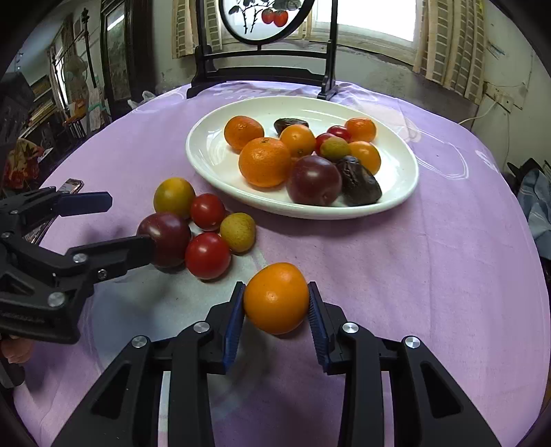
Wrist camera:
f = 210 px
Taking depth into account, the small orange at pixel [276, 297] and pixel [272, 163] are 10.5 cm apart.
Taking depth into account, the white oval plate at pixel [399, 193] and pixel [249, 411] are 18.9 cm apart.
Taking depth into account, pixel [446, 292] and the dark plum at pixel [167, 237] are 20.7 cm apart.
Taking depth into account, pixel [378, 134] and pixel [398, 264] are 18.8 cm apart.
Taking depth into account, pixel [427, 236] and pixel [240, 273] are 16.5 cm apart.
